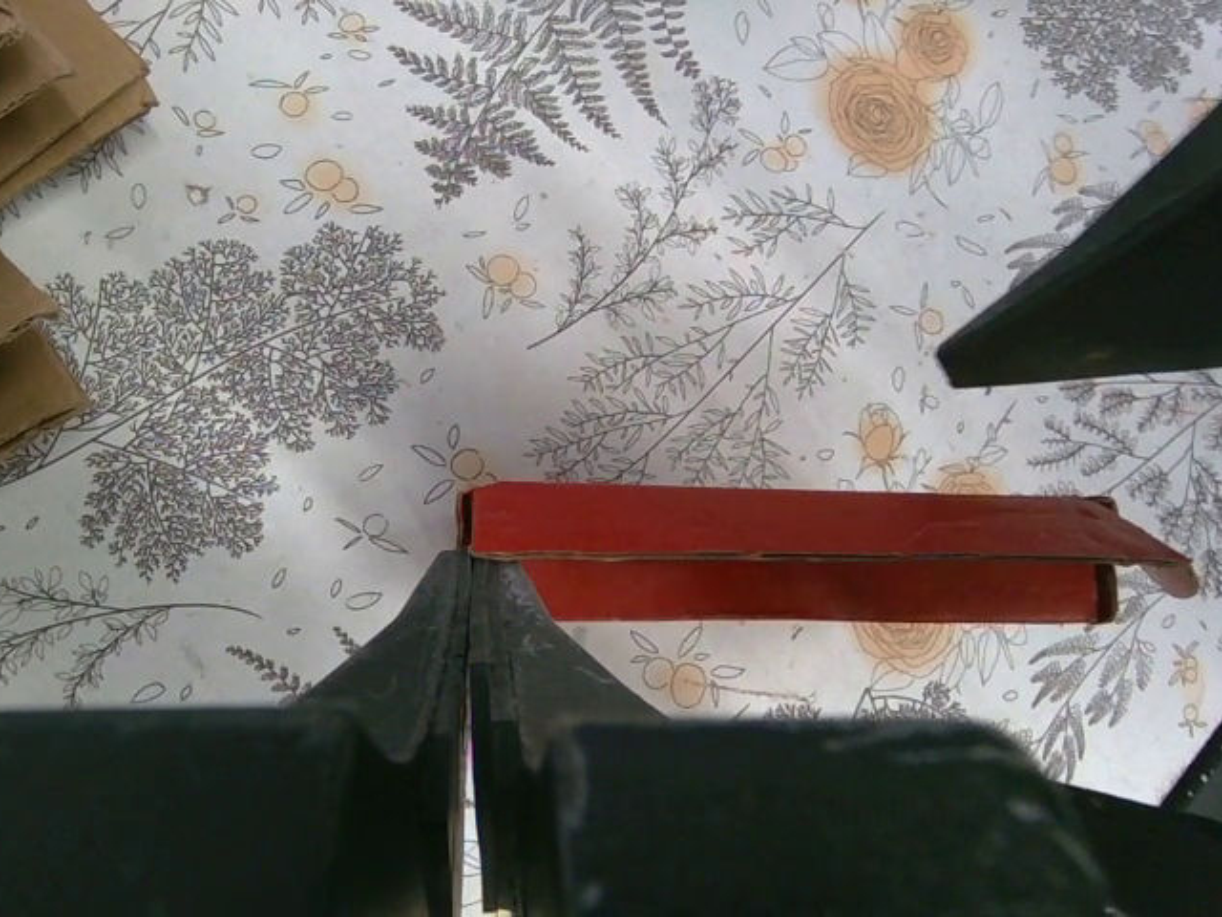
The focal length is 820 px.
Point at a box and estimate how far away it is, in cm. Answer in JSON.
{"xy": [634, 553], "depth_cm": 13.5}
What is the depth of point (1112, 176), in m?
0.306
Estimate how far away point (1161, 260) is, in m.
0.133
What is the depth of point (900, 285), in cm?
27.9
